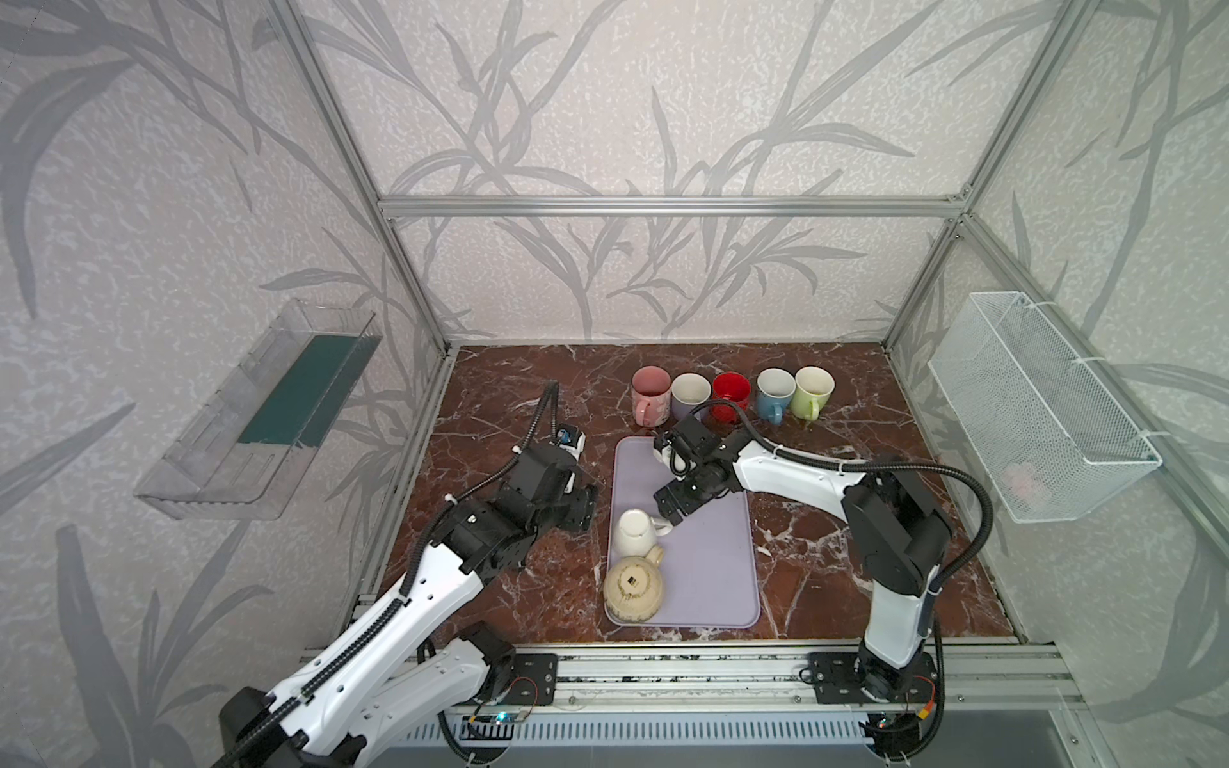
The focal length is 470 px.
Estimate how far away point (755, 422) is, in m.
1.082
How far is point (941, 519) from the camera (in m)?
0.518
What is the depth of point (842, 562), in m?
0.881
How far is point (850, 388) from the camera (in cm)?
115.5
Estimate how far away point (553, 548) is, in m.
0.894
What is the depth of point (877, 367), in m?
1.200
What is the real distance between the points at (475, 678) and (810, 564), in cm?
59.3
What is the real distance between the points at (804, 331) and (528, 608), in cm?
94.6
